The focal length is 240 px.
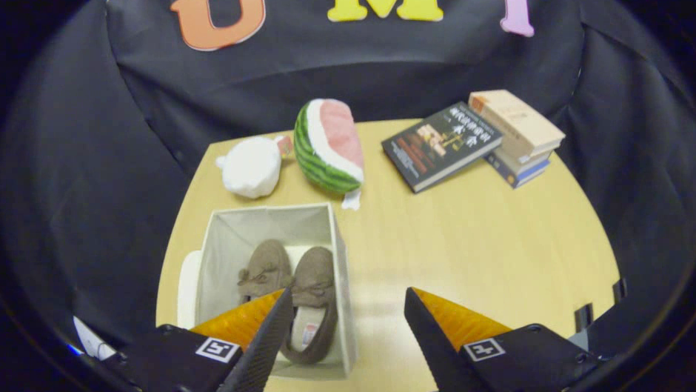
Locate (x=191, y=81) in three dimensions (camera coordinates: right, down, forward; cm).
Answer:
(-54.0, -44.0, 58.4)

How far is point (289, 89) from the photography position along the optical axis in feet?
2.228

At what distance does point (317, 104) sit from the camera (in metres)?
0.540

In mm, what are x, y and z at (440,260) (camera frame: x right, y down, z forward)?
(171, 140, 409)

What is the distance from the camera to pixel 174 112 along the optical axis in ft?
2.197

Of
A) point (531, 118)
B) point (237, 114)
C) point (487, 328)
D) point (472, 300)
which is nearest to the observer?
point (487, 328)

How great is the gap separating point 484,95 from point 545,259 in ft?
1.799

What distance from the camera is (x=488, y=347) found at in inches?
2.38

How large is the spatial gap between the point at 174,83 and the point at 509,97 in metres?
1.132

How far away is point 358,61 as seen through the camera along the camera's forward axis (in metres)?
0.619

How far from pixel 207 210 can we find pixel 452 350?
0.623 m

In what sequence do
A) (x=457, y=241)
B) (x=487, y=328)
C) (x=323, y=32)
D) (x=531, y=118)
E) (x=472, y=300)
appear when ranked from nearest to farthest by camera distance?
(x=487, y=328) → (x=472, y=300) → (x=457, y=241) → (x=531, y=118) → (x=323, y=32)

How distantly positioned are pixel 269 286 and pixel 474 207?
1.484 feet

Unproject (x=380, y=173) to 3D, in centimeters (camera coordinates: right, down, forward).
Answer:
(8.0, -6.1, 57.2)

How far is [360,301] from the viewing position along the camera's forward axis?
373 mm

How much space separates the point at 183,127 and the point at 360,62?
0.717m

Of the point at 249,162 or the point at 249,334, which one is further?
the point at 249,162

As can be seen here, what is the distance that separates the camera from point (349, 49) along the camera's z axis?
1.908 feet

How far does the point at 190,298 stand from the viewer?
0.374 metres

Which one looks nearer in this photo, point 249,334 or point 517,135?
point 249,334

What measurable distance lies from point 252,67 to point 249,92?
0.338 ft

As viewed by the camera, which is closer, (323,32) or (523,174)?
(523,174)

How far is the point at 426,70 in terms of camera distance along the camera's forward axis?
2.099ft
